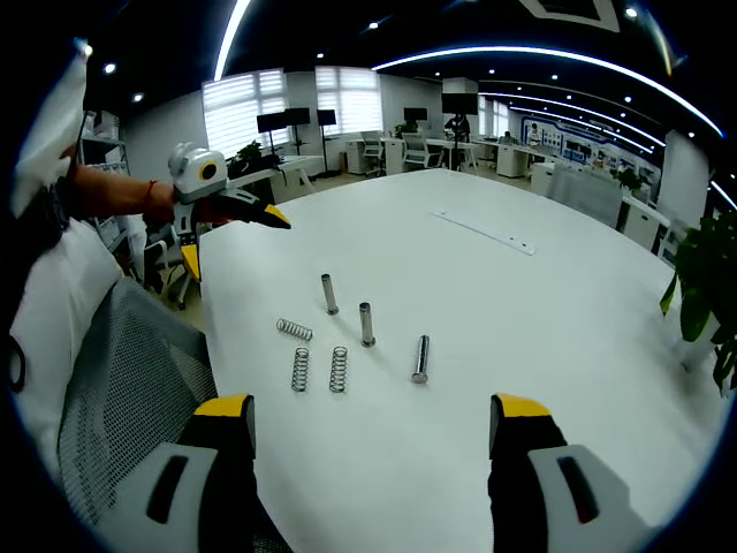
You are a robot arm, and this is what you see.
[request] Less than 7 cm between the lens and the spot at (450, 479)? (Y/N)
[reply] N
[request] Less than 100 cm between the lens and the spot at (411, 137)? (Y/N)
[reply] N
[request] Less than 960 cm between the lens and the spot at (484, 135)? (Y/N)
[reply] Y
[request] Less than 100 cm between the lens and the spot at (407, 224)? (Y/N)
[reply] Y
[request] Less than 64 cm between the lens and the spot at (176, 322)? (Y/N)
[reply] Y
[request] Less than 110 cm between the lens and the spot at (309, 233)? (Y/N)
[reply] Y
